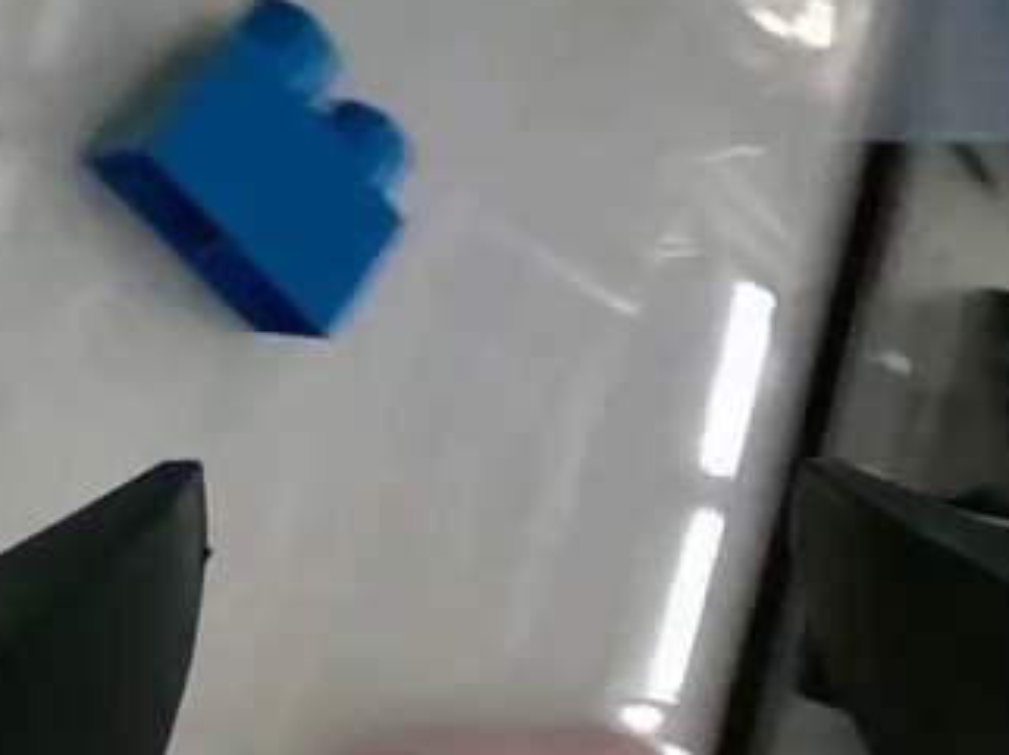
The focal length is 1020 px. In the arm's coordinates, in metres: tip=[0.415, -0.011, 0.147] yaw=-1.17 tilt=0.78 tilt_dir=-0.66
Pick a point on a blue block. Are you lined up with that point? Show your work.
Blue block: pixel (255, 205)
Spot straight below the gripper: (2, 424)
Gap right in the picture ≈ 0.043 m
Gap up in the picture ≈ 0.048 m
Picture right, in the arm's axes = (cos(yaw), sin(yaw)) = (cos(-1.17), sin(-1.17)) = (0.390, -0.921)
Picture up, in the arm's axes = (-sin(yaw), cos(yaw)) = (0.921, 0.390)
Move = gap right × picture right + gap up × picture up = 0.043 × (0.390, -0.921) + 0.048 × (0.921, 0.390) = (0.061, -0.021) m
Goal = tip + move = (0.415, -0.011) + (0.061, -0.021) = (0.476, -0.032) m
Distance to move = √(0.061² + (-0.021)²) = 0.065 m
Lined up (within 0.02 m)? 0.065 ≥ 0.02, so no
